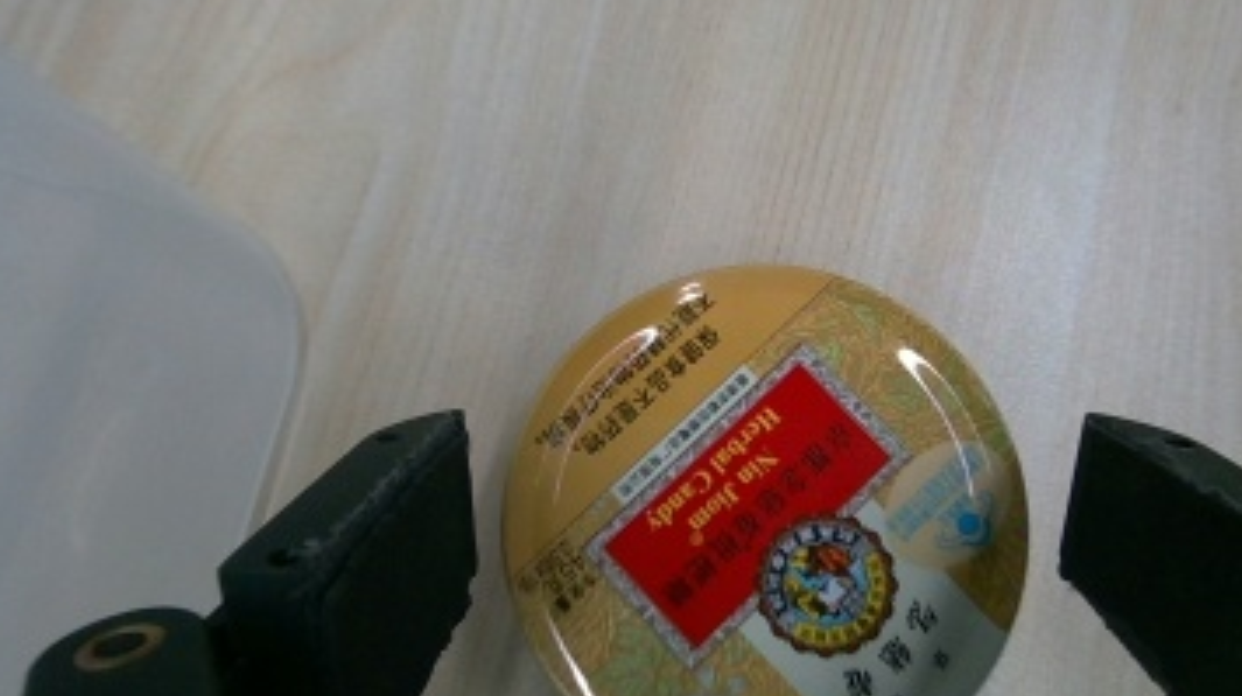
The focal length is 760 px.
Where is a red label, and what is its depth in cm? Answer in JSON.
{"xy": [788, 466], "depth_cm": 10.2}
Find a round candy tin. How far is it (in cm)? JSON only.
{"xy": [767, 508], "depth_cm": 10.1}
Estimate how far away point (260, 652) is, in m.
0.062
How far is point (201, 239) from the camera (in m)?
0.130
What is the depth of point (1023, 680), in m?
0.122
